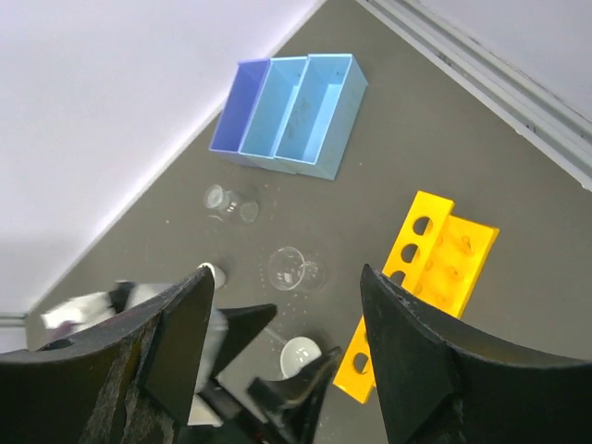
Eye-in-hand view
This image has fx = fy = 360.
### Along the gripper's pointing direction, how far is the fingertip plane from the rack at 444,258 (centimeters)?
16.0 centimetres

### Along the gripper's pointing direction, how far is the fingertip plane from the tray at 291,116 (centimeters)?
39.5 centimetres

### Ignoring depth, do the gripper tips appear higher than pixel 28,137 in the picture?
no

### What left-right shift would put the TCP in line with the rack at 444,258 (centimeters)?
right 17.8 centimetres

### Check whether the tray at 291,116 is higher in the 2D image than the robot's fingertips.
yes

